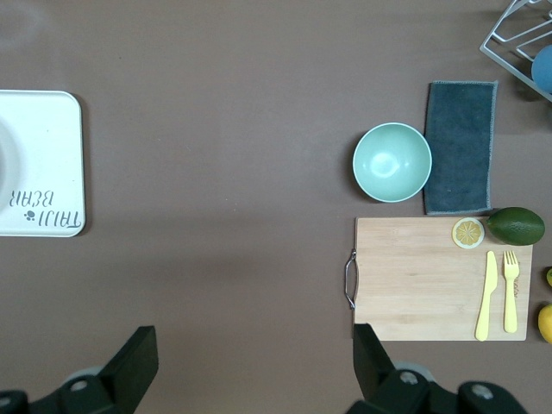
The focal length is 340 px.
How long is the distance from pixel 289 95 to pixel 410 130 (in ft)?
0.716

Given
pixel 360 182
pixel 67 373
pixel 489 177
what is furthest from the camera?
pixel 67 373

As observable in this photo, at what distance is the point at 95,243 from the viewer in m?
0.621

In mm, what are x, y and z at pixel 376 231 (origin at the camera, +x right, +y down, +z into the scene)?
(180, 42, 610)

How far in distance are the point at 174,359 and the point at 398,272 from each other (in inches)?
18.11

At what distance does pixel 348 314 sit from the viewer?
2.078 ft

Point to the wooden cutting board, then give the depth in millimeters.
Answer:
(431,275), 617 millimeters

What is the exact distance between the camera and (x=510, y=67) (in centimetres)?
58.6

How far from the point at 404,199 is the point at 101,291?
1.905 feet

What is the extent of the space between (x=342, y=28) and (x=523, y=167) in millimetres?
414

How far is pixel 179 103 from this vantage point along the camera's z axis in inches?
23.46

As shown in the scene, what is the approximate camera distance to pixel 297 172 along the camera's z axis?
608 millimetres

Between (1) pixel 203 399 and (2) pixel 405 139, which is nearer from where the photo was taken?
(2) pixel 405 139

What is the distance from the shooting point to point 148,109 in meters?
0.597

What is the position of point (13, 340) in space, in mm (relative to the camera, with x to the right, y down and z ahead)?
(-512, 255, 641)

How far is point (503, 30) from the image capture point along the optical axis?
1.908 ft

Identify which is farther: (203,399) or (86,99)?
(203,399)

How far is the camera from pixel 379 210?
0.615 meters
